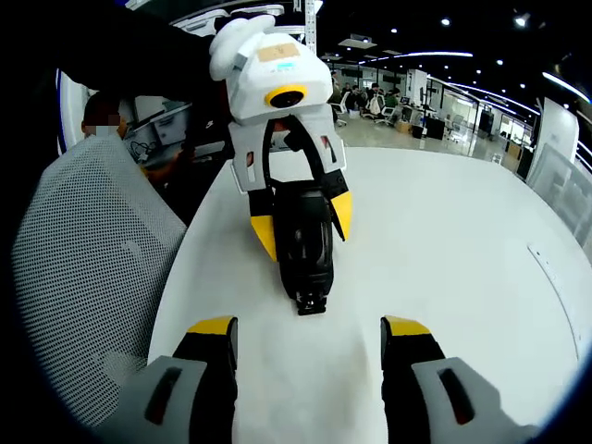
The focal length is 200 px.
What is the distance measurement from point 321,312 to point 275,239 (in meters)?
0.075

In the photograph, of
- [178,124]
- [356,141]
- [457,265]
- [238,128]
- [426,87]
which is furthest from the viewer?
[426,87]

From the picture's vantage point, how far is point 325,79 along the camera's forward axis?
9.6cm

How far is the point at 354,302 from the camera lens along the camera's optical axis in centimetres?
16.5

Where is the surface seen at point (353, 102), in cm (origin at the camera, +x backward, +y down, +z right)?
(-413.2, -317.9, 128.5)

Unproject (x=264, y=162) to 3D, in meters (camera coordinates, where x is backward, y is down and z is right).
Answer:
(-0.158, -0.055, -0.033)

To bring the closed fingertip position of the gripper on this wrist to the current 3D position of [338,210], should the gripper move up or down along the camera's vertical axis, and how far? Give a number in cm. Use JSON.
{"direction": "up", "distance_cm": 7.8}

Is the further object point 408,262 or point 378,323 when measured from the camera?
point 408,262

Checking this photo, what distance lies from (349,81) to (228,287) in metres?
6.103

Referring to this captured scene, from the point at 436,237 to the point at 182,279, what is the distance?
0.324 metres

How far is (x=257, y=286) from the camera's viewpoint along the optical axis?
0.603ft

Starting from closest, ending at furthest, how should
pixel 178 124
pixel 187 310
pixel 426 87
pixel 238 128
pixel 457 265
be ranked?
pixel 238 128 → pixel 187 310 → pixel 457 265 → pixel 178 124 → pixel 426 87

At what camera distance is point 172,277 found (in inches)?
7.45

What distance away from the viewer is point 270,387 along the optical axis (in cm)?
10.9

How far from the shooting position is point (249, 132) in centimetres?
14.2

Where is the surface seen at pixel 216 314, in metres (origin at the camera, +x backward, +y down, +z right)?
(-0.158, 0.082, -0.081)

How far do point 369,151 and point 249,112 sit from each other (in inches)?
17.87

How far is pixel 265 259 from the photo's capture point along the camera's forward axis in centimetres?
21.1

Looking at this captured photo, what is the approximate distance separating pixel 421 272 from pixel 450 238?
0.305ft

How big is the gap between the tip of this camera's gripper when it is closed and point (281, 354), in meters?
0.045

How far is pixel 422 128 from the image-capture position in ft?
10.306

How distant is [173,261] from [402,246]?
30.5 cm

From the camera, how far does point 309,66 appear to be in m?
0.088

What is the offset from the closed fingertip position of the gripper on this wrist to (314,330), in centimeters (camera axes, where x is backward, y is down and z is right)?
(-2.2, 2.4, 0.6)

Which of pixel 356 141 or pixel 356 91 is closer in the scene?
pixel 356 141

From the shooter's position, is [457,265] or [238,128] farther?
[457,265]

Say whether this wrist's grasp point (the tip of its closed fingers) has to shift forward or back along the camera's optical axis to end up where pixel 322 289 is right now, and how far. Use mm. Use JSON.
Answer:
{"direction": "forward", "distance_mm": 31}
